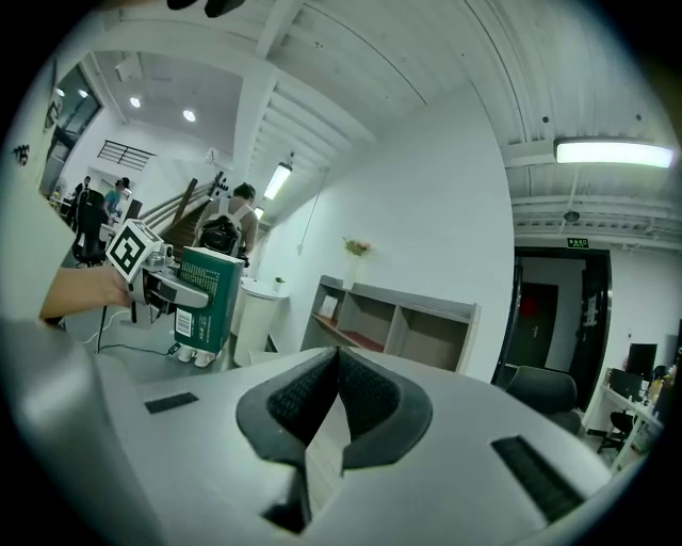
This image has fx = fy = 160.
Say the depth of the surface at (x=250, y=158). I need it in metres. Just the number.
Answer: 1.95
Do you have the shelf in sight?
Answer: Yep
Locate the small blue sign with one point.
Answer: No small blue sign in this image
